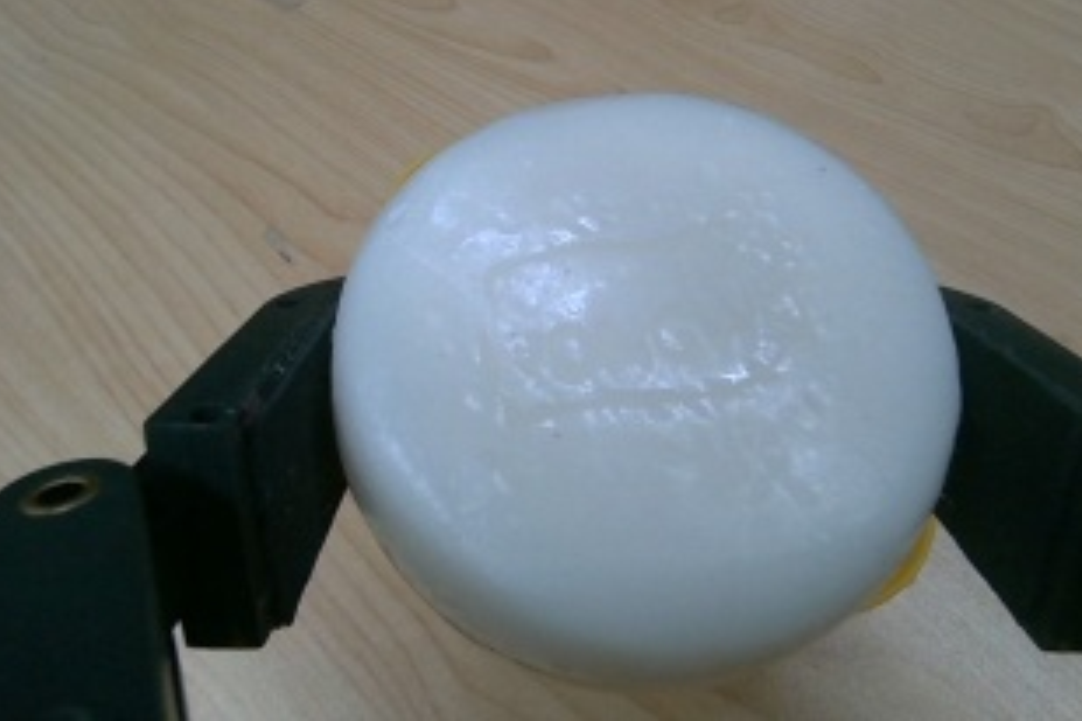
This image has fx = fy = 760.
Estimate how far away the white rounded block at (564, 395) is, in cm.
7.7
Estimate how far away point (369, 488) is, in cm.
7.4
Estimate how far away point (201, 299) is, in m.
0.228
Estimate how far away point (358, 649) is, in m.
0.172
